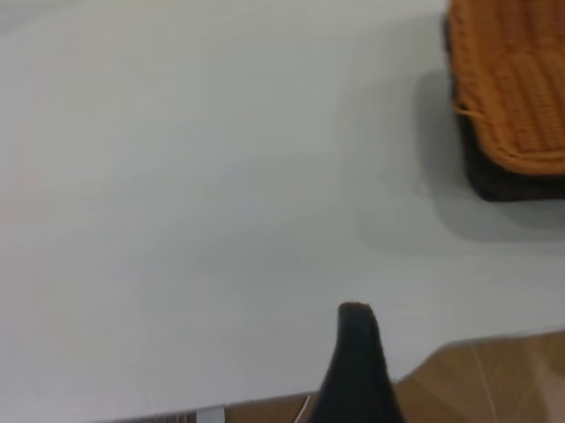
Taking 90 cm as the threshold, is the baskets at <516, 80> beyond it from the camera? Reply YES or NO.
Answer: NO
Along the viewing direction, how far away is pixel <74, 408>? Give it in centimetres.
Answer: 46 cm
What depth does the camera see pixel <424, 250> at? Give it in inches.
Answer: 20 in
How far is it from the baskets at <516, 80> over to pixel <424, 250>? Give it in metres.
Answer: 0.19 m
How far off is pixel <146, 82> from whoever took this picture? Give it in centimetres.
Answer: 60 cm
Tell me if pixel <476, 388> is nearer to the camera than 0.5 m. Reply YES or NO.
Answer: NO
